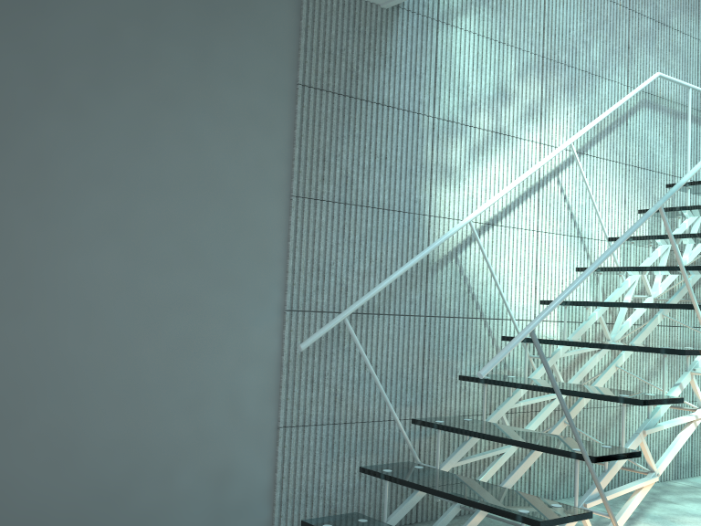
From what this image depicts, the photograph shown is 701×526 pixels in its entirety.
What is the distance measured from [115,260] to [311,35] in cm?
109

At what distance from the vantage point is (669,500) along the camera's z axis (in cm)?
375

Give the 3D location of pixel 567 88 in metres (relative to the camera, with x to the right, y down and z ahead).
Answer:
(1.03, -0.83, 3.78)

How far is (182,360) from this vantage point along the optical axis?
8.62ft

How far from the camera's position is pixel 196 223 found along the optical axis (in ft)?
8.74

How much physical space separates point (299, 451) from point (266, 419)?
178mm

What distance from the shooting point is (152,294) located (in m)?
2.57

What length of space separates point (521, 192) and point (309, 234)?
3.79ft

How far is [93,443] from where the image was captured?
2.46 metres

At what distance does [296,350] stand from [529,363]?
1.23m

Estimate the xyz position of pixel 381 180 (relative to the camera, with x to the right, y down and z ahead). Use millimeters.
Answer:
(118, -318, 3101)

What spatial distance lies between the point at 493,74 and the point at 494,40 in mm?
152

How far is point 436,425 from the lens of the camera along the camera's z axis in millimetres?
2926

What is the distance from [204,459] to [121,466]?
28 centimetres

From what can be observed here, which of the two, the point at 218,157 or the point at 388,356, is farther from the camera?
the point at 388,356

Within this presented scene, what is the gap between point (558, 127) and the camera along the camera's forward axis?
3.73 m

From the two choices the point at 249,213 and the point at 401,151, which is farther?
the point at 401,151

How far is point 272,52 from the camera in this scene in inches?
112

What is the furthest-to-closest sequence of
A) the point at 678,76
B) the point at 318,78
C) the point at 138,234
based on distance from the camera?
the point at 678,76, the point at 318,78, the point at 138,234

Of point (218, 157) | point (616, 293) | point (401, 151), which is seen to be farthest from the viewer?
point (616, 293)

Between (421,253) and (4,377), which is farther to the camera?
(421,253)

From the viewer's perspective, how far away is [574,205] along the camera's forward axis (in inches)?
150

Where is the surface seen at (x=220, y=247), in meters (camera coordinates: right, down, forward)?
(-0.43, -0.05, 2.71)
